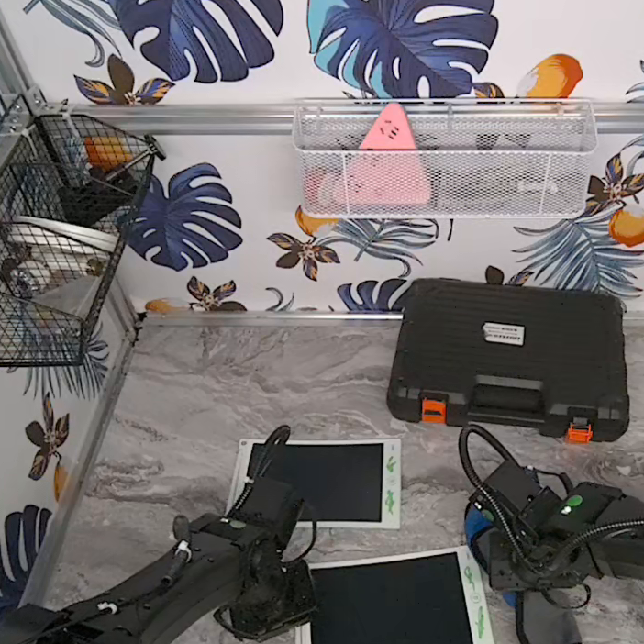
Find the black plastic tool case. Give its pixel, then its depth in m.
(489, 353), 1.109 m
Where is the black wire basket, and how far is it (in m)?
(23, 265), 0.849 m
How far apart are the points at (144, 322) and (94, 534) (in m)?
0.44
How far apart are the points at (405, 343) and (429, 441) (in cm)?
16.8
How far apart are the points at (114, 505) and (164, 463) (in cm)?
9.2
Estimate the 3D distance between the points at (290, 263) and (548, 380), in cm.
49.8
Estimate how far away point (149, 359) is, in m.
1.19
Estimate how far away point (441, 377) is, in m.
1.06
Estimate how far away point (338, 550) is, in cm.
96.2
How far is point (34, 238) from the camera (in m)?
0.80
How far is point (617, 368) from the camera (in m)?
1.09
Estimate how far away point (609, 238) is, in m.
1.15
